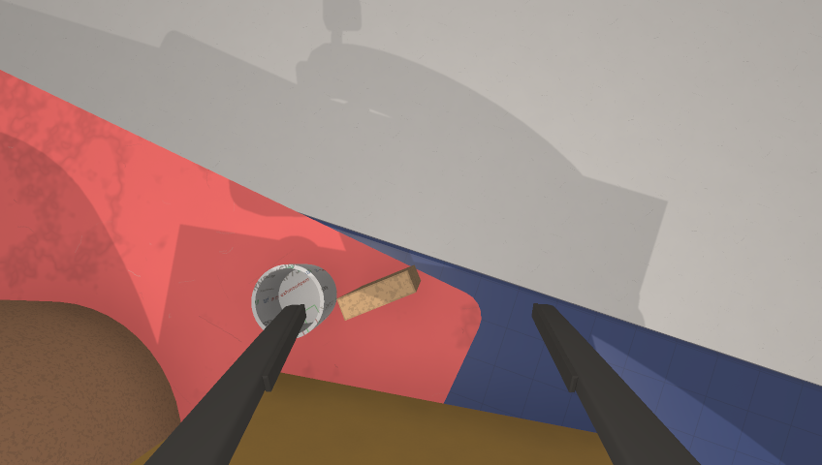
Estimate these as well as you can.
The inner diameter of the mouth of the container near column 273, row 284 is 4 cm.
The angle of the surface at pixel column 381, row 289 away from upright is 89°.
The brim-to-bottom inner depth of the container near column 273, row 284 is 3 cm.
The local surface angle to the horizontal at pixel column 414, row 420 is 90°.
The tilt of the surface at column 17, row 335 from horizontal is 81°.
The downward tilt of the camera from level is 85°.
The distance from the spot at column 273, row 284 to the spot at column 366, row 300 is 9 cm.
